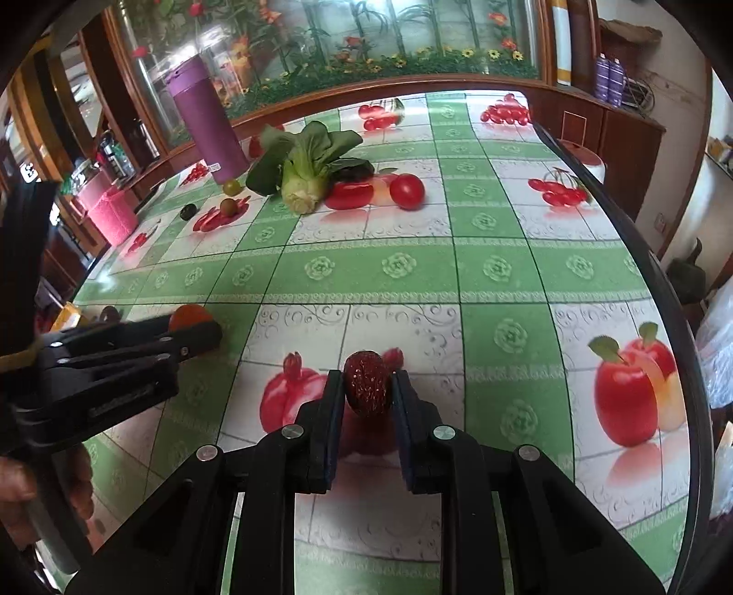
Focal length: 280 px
- Range to pixel 558,455, in m?
- about 0.097 m
- distance camera pixel 240,93
(Unit: m)
- about 0.872 m
- What's the distance to pixel 502,307 from the camera position, in m?
- about 0.153 m
- From where this photo was taken, how far away is pixel 409,197, in m?
- about 0.213 m
- Could you estimate how far pixel 300,540 is from the camera, in m?
- about 0.097 m
- For this image, determine the depth of pixel 280,259. (Unit: m)
- about 0.218 m
